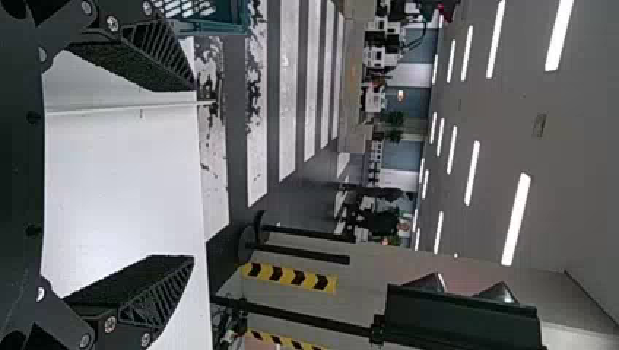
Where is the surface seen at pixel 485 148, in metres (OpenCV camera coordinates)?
(3.009, -0.438, 5.395)

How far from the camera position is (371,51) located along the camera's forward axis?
8.29 m

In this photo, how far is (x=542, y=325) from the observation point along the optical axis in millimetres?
2083

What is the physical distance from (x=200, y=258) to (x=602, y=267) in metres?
2.92

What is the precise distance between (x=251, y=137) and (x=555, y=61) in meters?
3.24

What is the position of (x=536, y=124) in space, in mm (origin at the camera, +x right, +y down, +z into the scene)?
(2542, -549, 3518)

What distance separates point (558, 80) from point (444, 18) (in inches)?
113.11

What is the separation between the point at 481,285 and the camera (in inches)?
98.99

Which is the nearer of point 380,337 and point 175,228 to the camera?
point 175,228

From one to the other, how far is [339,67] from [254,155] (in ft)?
12.31

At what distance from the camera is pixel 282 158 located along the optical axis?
10.949 feet

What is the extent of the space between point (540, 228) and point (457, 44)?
23.712ft

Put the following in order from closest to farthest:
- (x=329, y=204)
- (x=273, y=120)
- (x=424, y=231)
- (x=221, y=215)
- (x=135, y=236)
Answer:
1. (x=135, y=236)
2. (x=221, y=215)
3. (x=273, y=120)
4. (x=329, y=204)
5. (x=424, y=231)

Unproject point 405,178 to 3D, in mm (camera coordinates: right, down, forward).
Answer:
(3805, 205, 12636)

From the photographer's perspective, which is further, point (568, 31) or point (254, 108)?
point (568, 31)

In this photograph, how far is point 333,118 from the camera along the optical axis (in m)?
5.81

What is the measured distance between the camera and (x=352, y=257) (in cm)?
285.6

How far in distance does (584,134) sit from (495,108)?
2.55 m

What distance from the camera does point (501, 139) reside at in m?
4.65

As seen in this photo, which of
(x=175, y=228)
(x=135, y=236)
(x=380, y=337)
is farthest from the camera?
(x=380, y=337)

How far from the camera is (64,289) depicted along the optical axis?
1.248 feet

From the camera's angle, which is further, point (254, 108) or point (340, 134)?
point (340, 134)

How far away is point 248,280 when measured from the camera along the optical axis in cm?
266.1
